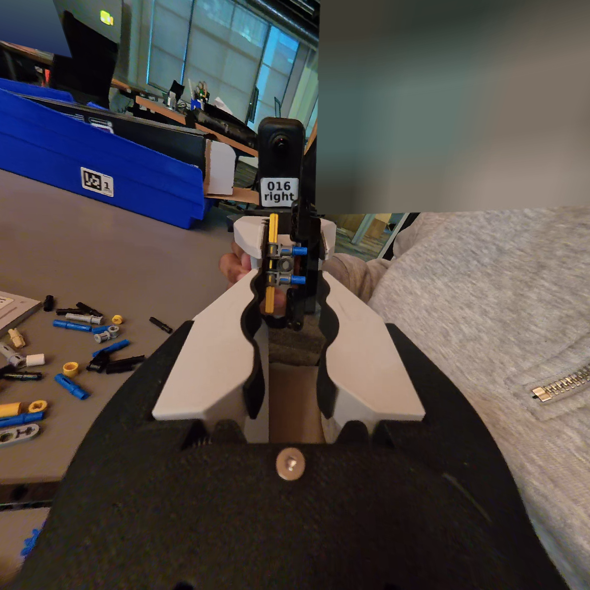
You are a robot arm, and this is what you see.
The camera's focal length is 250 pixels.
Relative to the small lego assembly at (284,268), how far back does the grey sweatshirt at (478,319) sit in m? 0.041 m.
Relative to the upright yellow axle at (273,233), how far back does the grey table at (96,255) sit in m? 0.137 m.
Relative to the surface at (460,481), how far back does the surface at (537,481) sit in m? 0.063 m.
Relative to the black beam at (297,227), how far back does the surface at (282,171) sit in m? 0.122 m.
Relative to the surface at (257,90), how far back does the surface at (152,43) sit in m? 2.377 m.
